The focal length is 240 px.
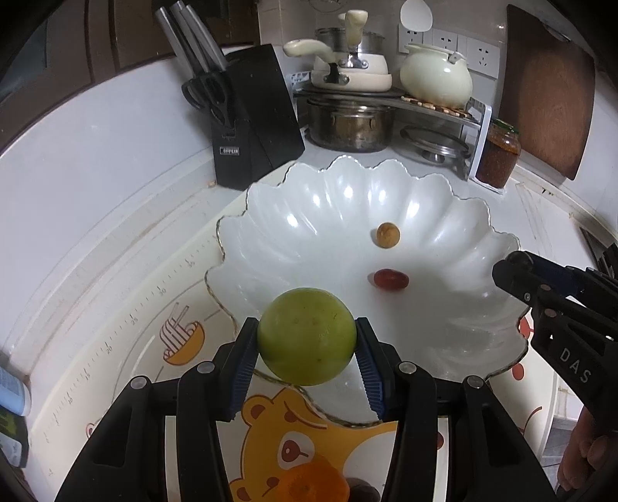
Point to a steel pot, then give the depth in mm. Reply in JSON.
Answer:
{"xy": [348, 123], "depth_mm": 409}

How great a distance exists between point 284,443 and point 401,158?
525mm

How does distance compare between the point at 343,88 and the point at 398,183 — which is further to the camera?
the point at 343,88

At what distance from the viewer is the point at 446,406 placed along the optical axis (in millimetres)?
60

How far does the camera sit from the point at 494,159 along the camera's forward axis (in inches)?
13.00

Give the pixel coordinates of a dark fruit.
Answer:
[361, 493]

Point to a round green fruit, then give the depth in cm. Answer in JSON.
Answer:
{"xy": [307, 341], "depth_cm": 9.1}

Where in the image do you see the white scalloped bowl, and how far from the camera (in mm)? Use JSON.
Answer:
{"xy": [444, 200], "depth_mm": 246}

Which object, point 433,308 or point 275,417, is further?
point 433,308

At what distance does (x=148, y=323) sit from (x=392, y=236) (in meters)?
0.281

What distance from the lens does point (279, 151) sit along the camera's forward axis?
0.369 m

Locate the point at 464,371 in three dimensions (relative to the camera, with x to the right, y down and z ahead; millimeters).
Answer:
(112, 77, 128)

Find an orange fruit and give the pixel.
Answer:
(313, 480)

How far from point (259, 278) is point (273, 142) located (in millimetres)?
250

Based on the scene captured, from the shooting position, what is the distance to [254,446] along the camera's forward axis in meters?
0.137

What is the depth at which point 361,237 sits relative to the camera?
0.268 m

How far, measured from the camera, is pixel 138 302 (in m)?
0.227

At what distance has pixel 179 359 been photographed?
18.5 centimetres

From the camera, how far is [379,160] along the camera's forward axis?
440 millimetres

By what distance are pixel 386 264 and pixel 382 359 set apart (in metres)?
0.172

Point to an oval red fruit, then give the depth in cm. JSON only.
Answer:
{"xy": [390, 279], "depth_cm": 20.9}

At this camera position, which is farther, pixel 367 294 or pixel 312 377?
pixel 367 294

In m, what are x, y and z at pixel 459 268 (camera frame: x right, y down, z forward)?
(0.166, 0.007, 0.220)
